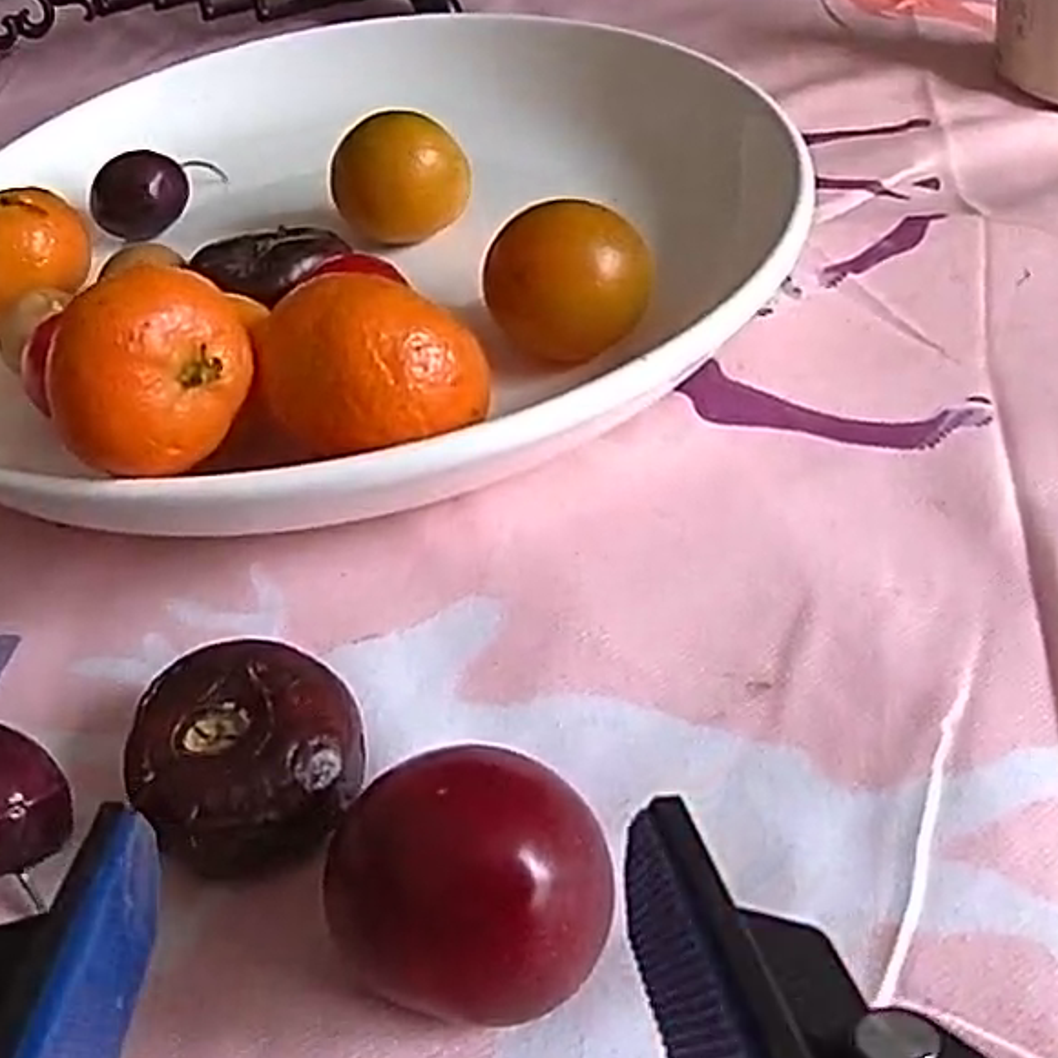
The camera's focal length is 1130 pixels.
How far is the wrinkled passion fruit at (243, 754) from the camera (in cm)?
18.5
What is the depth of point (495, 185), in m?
0.32
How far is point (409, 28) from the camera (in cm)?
36.4
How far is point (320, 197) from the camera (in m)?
0.33
